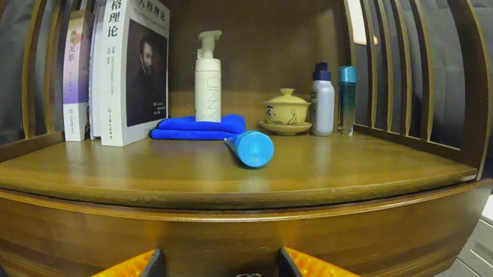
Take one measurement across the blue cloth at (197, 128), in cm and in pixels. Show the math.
Actual span ≈ 13.4 cm
Edge pixels: (151, 131), (245, 126)
Span in the image = √((245 − 151)² + (131 − 126)²) = 94 px
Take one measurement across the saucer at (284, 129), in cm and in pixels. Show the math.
Actual span ≈ 6.9 cm
Edge pixels: (264, 128), (308, 129)
Span in the image = √((308 − 264)² + (129 − 128)²) = 44 px
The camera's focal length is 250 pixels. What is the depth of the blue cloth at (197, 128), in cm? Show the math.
Depth = focal length × actual span / span in the image = 250 × 13.4 / 94 = 35.6 cm
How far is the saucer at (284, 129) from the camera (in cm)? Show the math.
Depth = focal length × actual span / span in the image = 250 × 6.9 / 44 = 39.2 cm
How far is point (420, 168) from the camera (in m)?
0.179
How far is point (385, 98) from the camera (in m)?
0.331
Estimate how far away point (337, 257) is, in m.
0.140
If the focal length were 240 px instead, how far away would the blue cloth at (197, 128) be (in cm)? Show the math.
Depth = focal length × actual span / span in the image = 240 × 13.4 / 94 = 34.2 cm
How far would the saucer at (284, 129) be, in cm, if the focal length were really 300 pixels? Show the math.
Depth = focal length × actual span / span in the image = 300 × 6.9 / 44 = 47.0 cm
